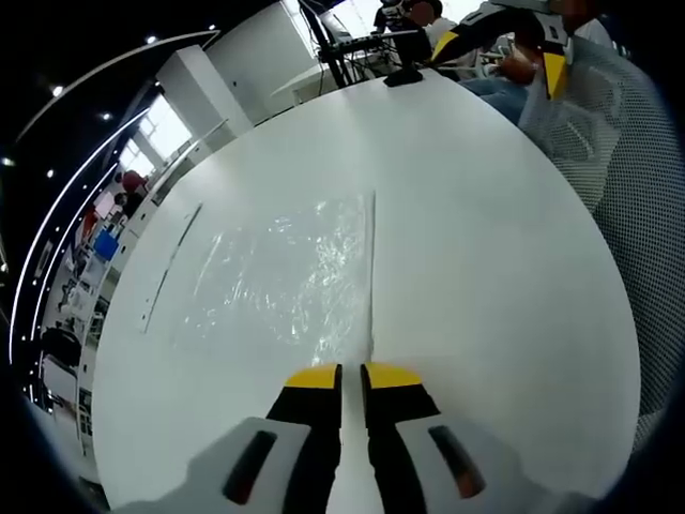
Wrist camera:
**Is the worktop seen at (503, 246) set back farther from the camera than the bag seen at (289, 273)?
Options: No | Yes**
No

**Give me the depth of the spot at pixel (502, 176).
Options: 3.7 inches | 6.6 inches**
6.6 inches

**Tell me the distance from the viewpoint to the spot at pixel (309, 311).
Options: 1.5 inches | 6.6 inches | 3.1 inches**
6.6 inches

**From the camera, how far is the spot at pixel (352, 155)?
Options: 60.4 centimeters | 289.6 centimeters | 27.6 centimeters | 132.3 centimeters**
27.6 centimeters

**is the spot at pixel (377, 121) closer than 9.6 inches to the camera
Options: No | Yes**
No

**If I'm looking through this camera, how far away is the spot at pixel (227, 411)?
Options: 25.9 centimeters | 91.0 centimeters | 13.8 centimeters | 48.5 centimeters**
13.8 centimeters

